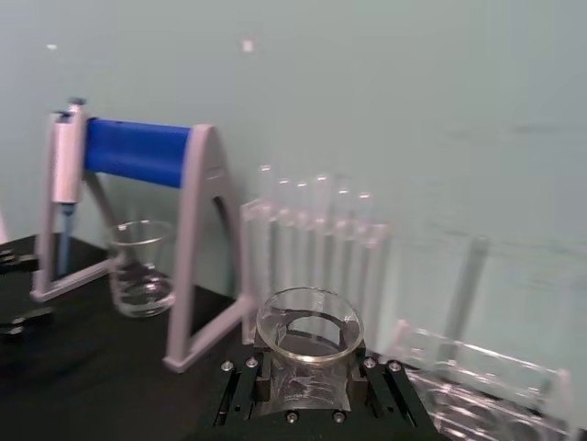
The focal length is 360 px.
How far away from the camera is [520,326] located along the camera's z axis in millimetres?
359

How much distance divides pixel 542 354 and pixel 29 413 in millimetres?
515

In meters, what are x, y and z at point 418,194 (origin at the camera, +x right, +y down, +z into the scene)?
(0.132, -0.027, 0.373)

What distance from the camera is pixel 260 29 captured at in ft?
1.346

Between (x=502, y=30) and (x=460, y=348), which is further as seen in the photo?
(x=460, y=348)

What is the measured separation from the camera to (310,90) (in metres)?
0.401

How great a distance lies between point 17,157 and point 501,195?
93.5 cm

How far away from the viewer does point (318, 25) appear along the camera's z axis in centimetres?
37.5

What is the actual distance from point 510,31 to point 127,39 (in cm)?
48.8

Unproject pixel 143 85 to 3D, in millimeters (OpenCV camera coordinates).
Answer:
(-219, -200, 532)

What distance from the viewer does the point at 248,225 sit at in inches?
16.30

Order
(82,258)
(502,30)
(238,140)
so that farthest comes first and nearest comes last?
(82,258) → (238,140) → (502,30)

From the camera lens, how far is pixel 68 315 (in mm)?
507

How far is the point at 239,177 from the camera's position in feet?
1.608

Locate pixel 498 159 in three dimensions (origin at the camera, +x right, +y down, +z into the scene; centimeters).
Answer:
(18.8, -5.6, 32.6)

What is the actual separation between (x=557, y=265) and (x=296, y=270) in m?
0.278

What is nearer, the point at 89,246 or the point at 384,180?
the point at 384,180

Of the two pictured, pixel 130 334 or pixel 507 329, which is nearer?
pixel 507 329

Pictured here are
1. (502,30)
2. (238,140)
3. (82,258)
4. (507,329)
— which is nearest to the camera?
(502,30)

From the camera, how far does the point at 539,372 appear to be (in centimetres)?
35.4

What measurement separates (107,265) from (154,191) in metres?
0.159

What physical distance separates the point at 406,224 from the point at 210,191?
0.715 ft

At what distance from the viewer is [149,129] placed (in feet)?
1.383
